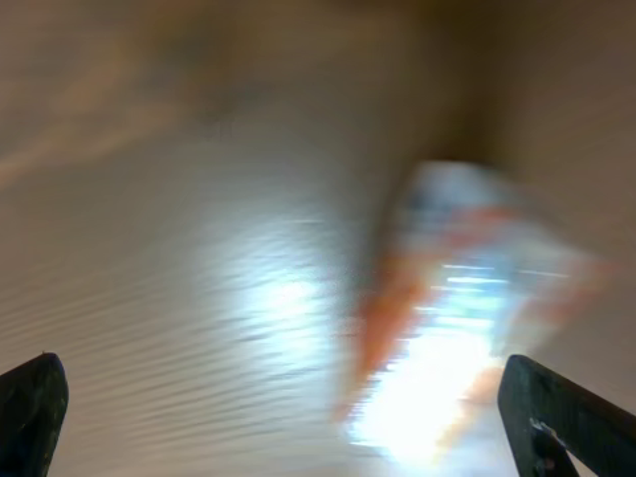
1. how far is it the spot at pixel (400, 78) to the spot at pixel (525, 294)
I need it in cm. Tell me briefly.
Roughly 8.4 centimeters in a straight line.
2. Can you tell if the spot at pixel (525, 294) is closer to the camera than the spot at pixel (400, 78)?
Nope.
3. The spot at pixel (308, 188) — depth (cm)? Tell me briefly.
It's 14.2 centimeters away.
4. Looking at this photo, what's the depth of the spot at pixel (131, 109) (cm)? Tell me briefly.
I'd say 13.3 centimeters.
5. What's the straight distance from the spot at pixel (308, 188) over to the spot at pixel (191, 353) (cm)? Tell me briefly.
Straight line: 8.6 centimeters.
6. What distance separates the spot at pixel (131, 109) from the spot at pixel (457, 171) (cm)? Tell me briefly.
About 10.5 centimeters, straight-line.
